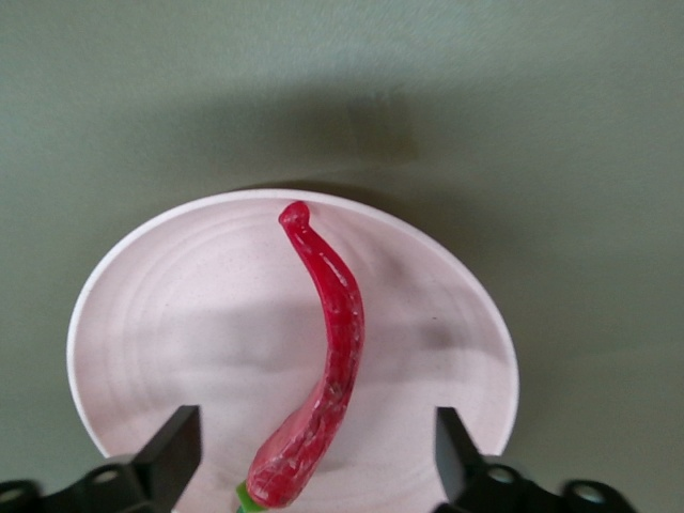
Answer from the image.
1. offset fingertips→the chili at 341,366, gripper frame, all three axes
1 cm right; 2 cm up; 1 cm forward.
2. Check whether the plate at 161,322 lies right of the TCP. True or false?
False.
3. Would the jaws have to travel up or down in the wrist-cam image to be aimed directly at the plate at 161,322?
Up.
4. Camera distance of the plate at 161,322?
Roughly 19 cm.
